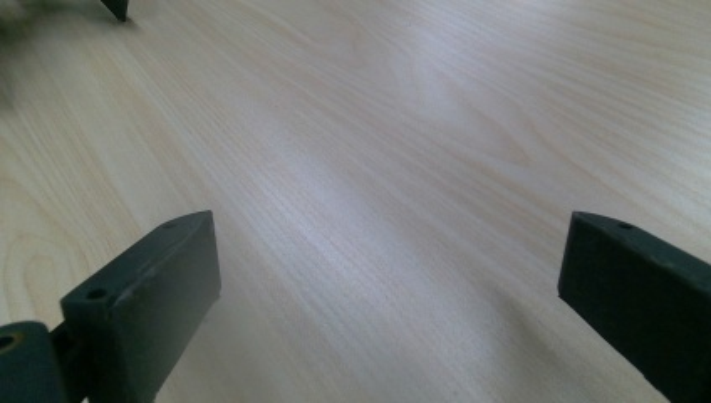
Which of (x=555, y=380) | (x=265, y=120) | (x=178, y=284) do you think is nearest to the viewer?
(x=178, y=284)

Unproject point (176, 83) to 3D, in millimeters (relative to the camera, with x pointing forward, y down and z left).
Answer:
(187, -61, 92)

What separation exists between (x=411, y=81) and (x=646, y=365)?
145 millimetres

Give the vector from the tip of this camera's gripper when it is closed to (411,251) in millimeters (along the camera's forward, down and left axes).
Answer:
(14, 11, -11)

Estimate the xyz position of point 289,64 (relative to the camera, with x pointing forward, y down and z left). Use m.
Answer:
(0.192, -0.072, 0.035)

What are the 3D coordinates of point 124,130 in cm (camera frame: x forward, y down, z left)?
(16.8, -3.3, 10.7)

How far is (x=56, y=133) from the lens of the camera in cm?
16.9

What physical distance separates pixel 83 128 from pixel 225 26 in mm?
99

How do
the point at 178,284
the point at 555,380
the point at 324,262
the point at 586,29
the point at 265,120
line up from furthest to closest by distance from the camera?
the point at 586,29 > the point at 265,120 > the point at 324,262 > the point at 555,380 > the point at 178,284

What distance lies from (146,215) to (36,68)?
13.8 centimetres

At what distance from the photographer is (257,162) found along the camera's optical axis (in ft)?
0.504

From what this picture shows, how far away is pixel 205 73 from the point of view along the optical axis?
0.627ft

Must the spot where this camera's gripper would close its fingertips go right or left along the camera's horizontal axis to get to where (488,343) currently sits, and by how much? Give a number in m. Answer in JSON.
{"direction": "right", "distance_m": 0.031}

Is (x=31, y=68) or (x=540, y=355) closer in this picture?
(x=540, y=355)

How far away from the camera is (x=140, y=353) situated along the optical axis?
0.060 metres

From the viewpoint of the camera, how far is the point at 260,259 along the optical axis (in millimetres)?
127

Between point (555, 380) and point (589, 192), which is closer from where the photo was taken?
point (555, 380)

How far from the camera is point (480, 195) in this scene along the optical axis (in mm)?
139

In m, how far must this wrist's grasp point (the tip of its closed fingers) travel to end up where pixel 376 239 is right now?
0.019

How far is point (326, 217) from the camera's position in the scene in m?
0.136

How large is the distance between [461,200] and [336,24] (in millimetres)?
138

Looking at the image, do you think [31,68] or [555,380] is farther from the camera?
[31,68]

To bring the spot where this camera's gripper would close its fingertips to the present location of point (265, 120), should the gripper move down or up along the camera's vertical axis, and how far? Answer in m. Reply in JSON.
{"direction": "up", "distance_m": 0.044}

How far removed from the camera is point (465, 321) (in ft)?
0.368

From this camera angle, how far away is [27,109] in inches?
7.08

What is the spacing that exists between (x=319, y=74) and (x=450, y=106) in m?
0.068

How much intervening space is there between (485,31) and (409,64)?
2.09 inches
